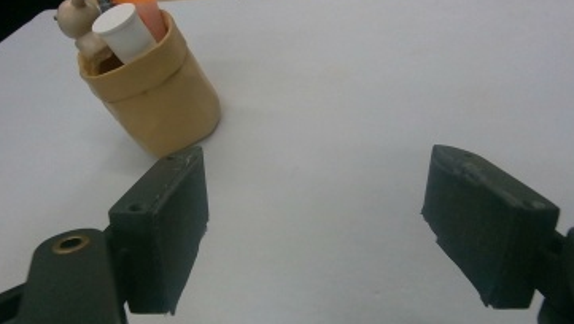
The white cylinder at [127, 29] sits 19.1 cm from the camera.
The range from the camera to the spot at pixel [452, 86] is 22.6 cm.
The spot at pixel [256, 299] sits 16.9 cm from the camera.
Looking at the spot at pixel [371, 205] and the spot at pixel [245, 88], the camera sits closer to the spot at pixel [371, 205].
The estimated depth of the spot at pixel [323, 186] from the camera is 20.3 cm.
Along the camera's viewing axis, the spot at pixel [361, 221] is 18.2 cm out.
